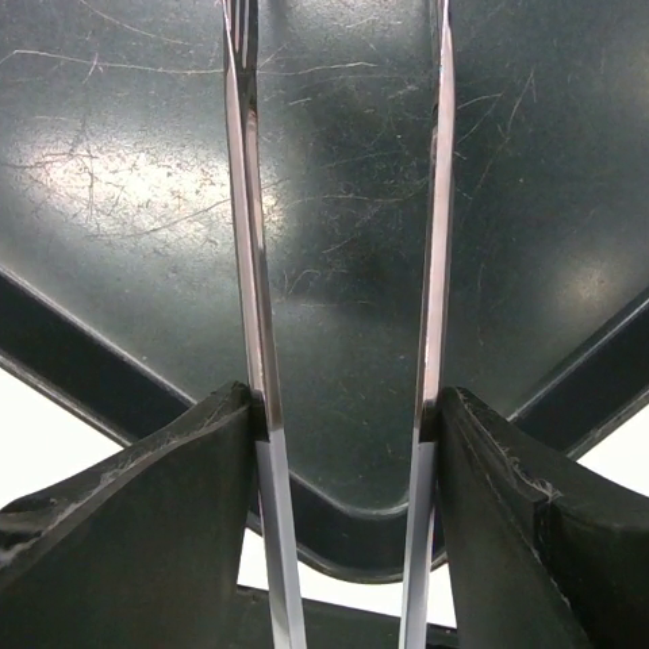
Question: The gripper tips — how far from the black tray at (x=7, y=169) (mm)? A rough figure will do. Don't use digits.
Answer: one hundred forty millimetres

